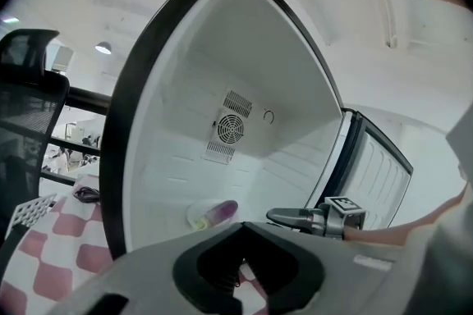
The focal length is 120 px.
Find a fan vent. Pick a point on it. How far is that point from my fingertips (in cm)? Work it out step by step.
Where the fingertips would meet: pixel (246, 221), depth ≈ 11.0 cm
Fan vent: pixel (231, 128), depth ≈ 34.2 cm
Forward = object depth - fingertip depth = 34.2 - 11.0 = 23.2 cm
Right of the fingertips ≈ -2.7 cm
Down from the fingertips ≈ -15.6 cm
Total distance = sqrt(forward^2 + right^2 + down^2) = sqrt(23.2^2 + (-2.7)^2 + (-15.6)^2) = 28.1 cm
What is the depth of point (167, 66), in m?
0.074
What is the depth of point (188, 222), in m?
0.295
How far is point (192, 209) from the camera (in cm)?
34.8
